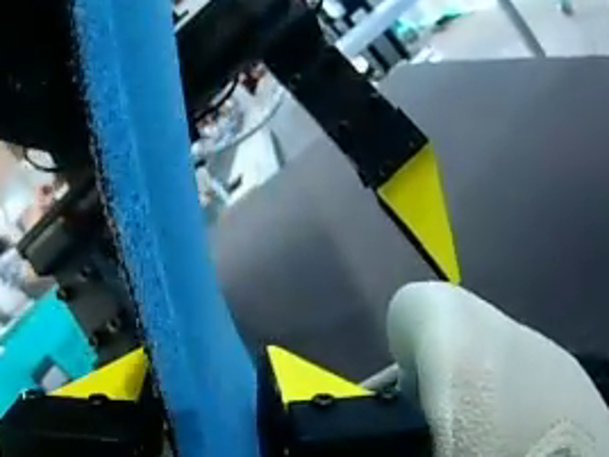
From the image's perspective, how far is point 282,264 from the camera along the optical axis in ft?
1.79

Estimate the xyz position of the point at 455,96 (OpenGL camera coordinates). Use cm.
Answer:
(19.6, 15.9, -57.2)

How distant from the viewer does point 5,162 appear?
528.2 centimetres

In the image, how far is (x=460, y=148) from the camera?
449 millimetres

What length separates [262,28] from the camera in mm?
133

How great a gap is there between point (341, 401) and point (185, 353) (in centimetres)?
3.9

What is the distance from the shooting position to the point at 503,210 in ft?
1.05

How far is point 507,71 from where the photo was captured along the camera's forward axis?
0.50m

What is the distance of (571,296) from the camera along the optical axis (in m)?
0.22

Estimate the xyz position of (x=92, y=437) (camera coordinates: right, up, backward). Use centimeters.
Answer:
(-3.6, -3.9, -7.4)

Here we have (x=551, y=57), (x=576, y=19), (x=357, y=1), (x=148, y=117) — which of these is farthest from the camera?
(x=357, y=1)

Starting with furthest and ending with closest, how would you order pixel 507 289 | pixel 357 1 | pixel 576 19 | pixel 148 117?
pixel 357 1 > pixel 576 19 > pixel 507 289 > pixel 148 117

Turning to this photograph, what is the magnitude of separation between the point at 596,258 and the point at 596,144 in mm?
107

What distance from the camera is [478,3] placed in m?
3.56

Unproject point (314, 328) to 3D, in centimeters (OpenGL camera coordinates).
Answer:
(1.0, -8.0, -38.0)

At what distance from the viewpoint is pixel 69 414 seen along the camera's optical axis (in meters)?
0.08

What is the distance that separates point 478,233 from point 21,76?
0.29 meters

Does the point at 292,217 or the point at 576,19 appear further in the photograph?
the point at 576,19

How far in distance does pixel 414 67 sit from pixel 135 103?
33.95 inches

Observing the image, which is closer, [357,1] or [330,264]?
[330,264]

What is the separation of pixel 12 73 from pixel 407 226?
0.12m

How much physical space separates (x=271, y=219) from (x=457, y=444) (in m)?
0.67

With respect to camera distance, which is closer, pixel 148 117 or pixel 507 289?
pixel 148 117
